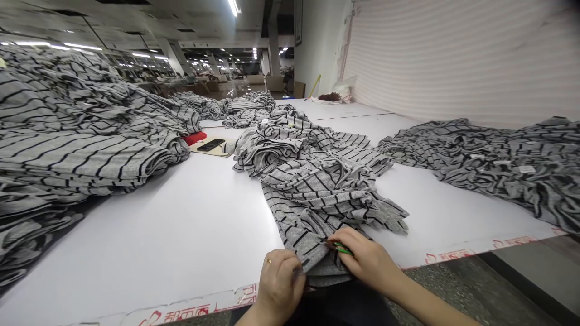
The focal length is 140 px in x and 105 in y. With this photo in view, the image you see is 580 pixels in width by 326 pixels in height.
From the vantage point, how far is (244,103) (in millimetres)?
1229

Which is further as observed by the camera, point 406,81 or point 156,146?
point 406,81

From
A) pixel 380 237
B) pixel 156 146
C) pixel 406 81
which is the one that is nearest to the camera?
pixel 380 237

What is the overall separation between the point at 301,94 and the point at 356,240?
3.595m

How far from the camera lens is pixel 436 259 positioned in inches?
12.70

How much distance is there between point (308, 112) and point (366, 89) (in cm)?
75.4

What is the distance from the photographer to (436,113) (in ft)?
3.722

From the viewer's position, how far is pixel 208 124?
3.967 feet

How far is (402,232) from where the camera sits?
0.357m

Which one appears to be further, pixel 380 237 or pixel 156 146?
pixel 156 146

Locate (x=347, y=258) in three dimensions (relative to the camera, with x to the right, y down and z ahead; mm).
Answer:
(104, 226, 251)

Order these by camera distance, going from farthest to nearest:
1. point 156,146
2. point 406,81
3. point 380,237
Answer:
point 406,81 > point 156,146 > point 380,237

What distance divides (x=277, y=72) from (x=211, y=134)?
953.7 centimetres

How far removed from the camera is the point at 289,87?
22.964ft

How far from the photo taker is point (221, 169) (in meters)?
0.658

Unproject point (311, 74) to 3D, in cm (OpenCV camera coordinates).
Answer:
(42.2, -227.4, 272.7)

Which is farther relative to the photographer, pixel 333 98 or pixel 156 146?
pixel 333 98

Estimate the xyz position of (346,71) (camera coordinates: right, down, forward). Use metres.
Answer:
(0.749, -1.582, 1.834)

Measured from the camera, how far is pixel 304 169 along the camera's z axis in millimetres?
436

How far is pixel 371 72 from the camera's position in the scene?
4.745 feet

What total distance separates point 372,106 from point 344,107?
0.946ft

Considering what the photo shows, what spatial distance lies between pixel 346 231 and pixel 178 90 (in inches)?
439.85

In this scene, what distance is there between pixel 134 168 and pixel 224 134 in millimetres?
594
